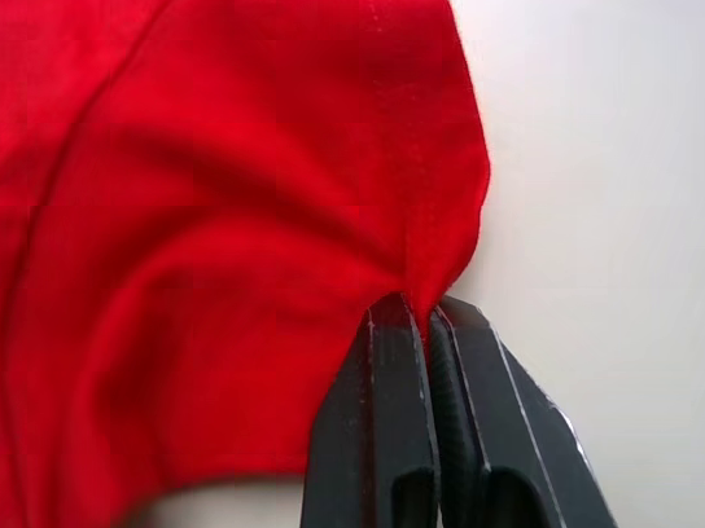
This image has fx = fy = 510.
distance point column 147, row 360 to point column 145, row 245 (metres): 0.02
camera range to point column 147, row 360 (metres): 0.10
point column 82, row 83 vs point column 416, row 511 nearer: point column 416, row 511
viewer distance to point column 145, row 245 (metres): 0.10
point column 447, row 273 distance to camera (metres): 0.09
